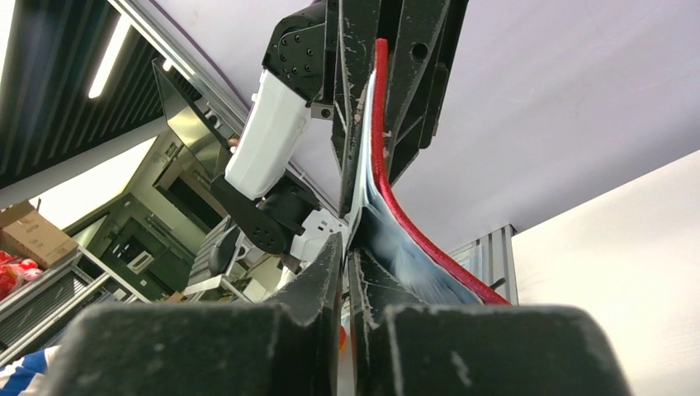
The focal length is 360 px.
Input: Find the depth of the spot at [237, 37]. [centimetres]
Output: 69.4 centimetres
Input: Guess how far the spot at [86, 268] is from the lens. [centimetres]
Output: 326.9 centimetres
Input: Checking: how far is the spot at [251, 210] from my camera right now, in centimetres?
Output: 44.7 centimetres
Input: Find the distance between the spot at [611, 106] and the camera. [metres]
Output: 0.559 metres
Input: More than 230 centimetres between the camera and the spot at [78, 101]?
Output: yes
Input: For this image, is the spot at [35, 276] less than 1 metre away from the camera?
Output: no
